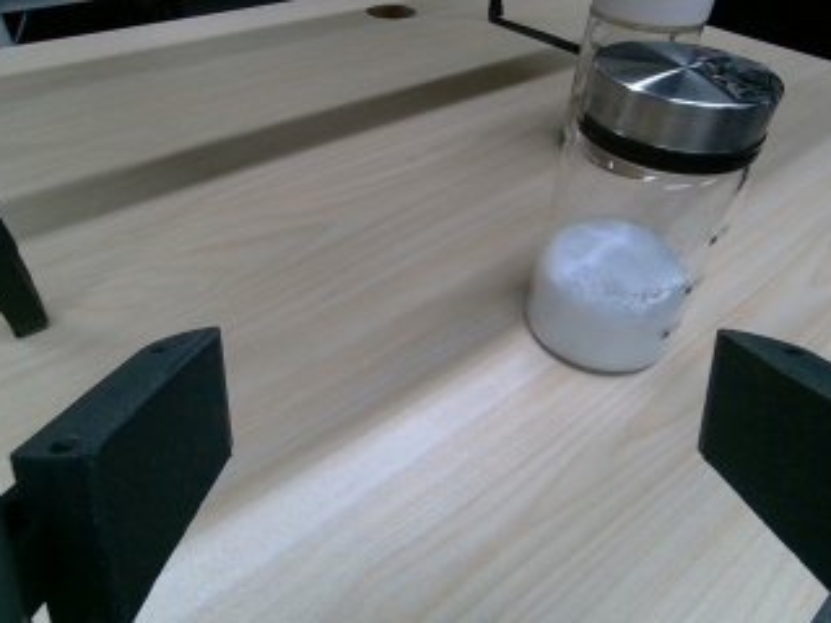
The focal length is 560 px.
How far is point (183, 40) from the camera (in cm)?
42.6
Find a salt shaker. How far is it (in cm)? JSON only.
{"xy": [681, 99], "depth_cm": 14.0}
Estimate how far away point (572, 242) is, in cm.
17.9
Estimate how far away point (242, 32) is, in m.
0.45
